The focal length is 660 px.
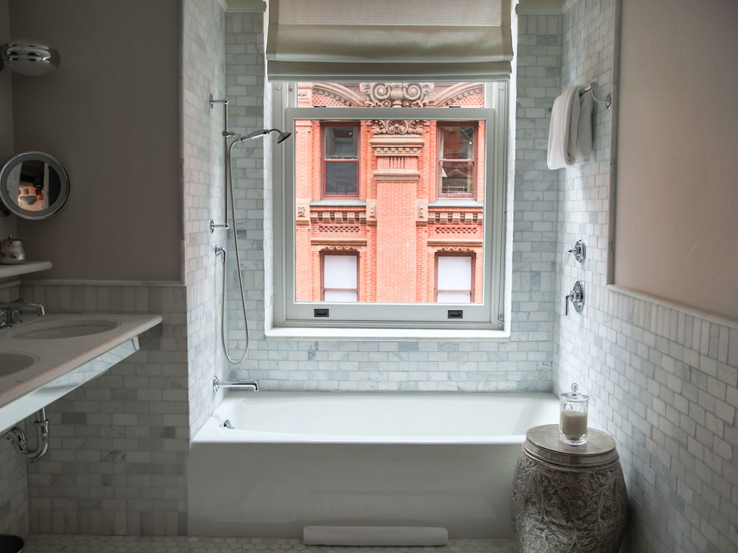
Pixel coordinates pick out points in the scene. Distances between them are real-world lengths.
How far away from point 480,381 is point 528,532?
4.02ft

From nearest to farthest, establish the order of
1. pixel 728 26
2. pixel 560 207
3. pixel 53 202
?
pixel 728 26 → pixel 53 202 → pixel 560 207

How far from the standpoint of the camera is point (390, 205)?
3.85 meters

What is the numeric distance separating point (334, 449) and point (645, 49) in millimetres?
2085

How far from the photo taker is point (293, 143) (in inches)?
153

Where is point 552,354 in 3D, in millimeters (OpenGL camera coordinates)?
(1025, -435, -3682)

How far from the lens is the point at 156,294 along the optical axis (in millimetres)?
2904

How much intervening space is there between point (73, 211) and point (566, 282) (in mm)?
2413

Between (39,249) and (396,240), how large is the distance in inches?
74.1

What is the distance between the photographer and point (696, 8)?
2.13 m

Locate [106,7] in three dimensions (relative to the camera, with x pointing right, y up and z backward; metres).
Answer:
(-1.13, 1.16, -2.84)

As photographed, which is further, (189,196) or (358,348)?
(358,348)

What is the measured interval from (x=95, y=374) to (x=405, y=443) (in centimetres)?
136

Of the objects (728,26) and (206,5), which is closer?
(728,26)

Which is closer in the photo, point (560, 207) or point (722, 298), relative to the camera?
point (722, 298)

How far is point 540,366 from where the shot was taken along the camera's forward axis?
370 cm

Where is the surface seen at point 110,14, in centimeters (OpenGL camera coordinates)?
(-111, 113, -284)

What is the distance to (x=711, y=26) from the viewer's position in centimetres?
204

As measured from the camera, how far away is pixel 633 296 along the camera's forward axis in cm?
256

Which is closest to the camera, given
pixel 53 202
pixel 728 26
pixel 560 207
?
pixel 728 26

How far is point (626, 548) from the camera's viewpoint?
8.79 ft

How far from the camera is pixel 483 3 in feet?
11.8

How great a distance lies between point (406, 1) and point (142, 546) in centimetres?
304
